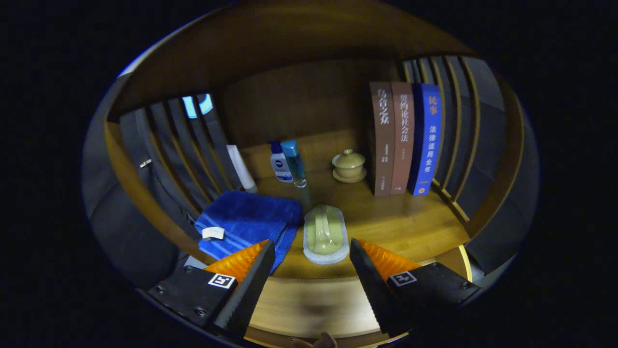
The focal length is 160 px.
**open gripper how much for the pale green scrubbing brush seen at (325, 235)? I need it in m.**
Around 0.072 metres, I'd say.

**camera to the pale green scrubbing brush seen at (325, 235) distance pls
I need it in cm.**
Roughly 21.7 centimetres.

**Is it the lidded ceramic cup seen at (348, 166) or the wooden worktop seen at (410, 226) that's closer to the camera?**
The wooden worktop, I think.

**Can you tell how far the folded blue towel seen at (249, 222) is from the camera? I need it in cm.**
Looks like 24.8 centimetres.

